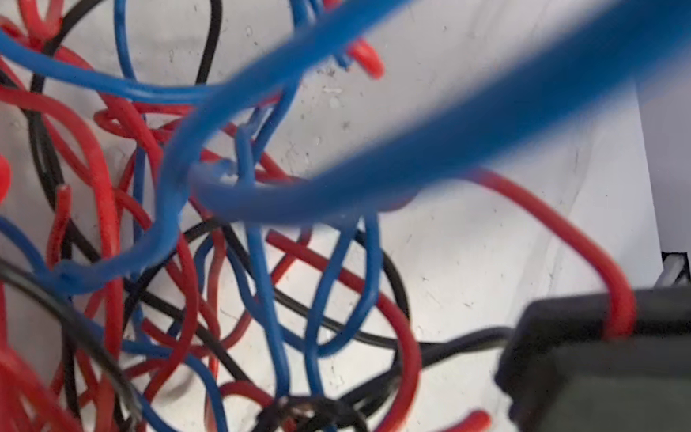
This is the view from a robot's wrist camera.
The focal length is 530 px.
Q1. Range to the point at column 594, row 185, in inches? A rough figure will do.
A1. 18 in

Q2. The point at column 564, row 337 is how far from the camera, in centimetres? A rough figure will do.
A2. 9 cm

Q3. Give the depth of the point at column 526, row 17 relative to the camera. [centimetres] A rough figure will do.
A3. 37 cm

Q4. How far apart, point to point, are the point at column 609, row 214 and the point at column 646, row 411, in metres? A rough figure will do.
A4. 0.41 m

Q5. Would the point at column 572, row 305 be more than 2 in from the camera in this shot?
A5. yes

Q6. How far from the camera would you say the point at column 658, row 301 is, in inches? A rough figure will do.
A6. 4 in

